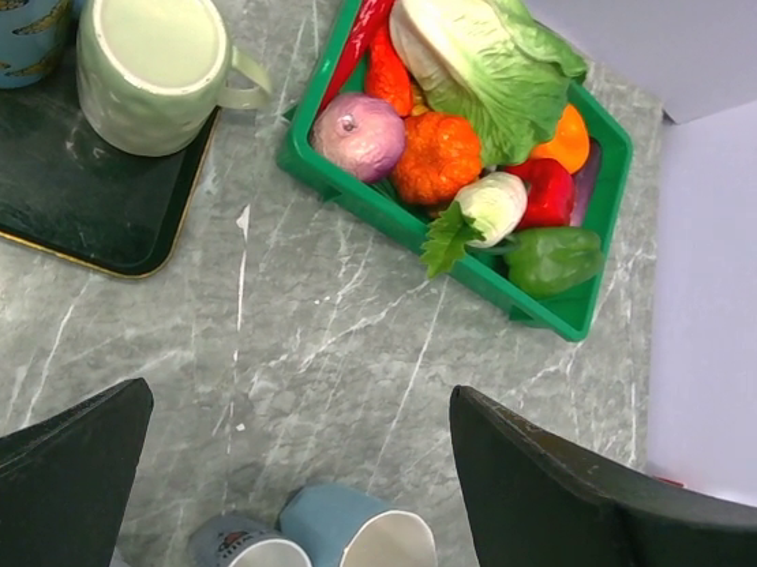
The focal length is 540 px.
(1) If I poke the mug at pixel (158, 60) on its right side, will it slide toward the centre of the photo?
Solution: no
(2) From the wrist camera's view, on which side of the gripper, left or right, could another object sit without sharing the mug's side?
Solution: right
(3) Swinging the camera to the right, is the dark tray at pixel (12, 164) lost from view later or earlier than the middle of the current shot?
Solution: earlier
